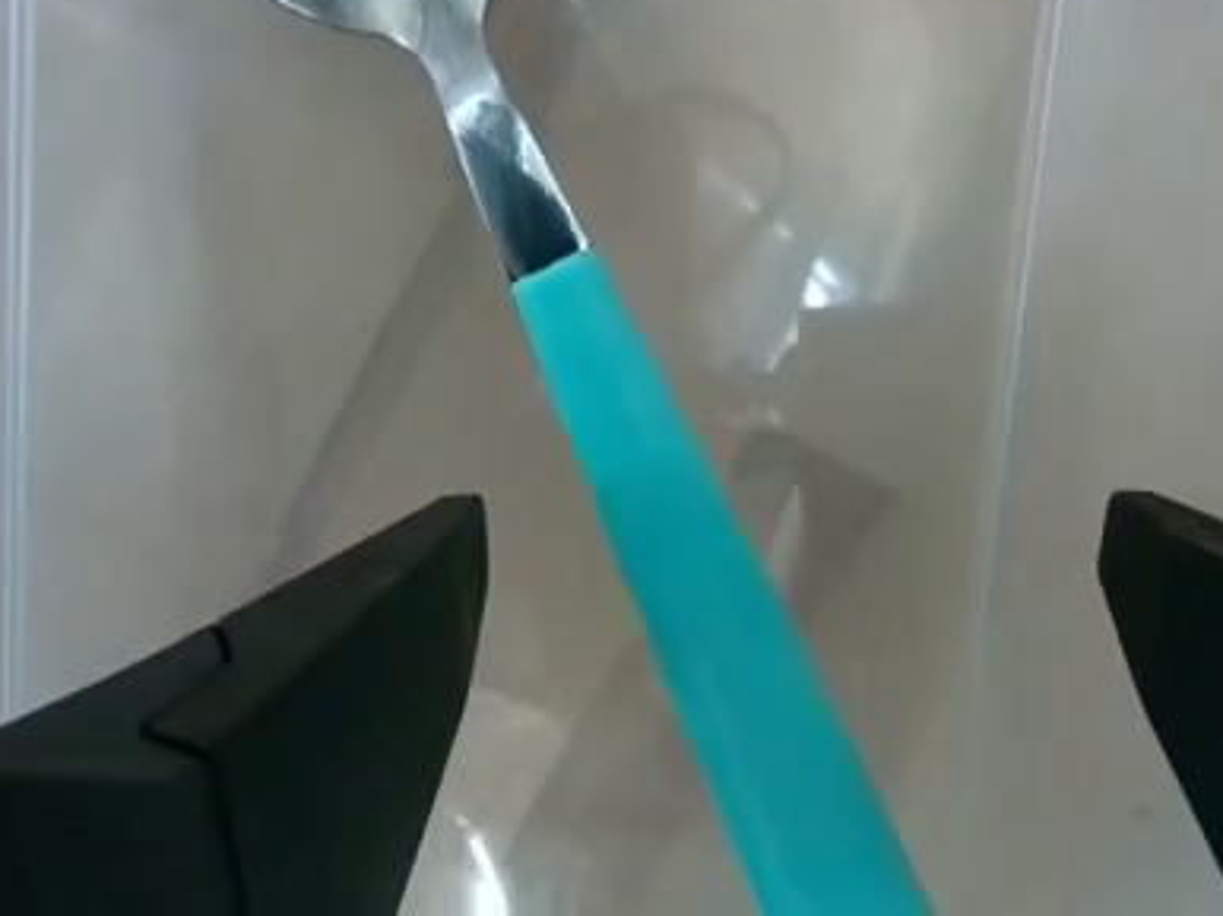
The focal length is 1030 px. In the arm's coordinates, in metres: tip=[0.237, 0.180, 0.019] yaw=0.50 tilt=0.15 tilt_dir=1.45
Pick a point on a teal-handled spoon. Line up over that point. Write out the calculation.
Teal-handled spoon: at (632, 378)
Where the gripper would land: (759, 442)
Gap right in the image ~ -0.018 m
Gap up in the image ~ 0.018 m
Image right, in the arm's axes = (cos(yaw), sin(yaw)) = (cos(0.50), sin(0.50)) = (0.878, 0.479)
Image up, in the arm's axes = (-sin(yaw), cos(yaw)) = (-0.479, 0.878)
Move = gap right * image right + gap up * image up = -0.018 * (0.878, 0.479) + 0.018 * (-0.479, 0.878) = (-0.024, 0.007) m
Target = tip + move = (0.237, 0.180) + (-0.024, 0.007) = (0.213, 0.187) m
Distance to move = sqrt((-0.024)**2 + 0.007**2) = 0.025 m
Lined up before moving (within 0.02 m)? 0.025 >= 0.02, so no
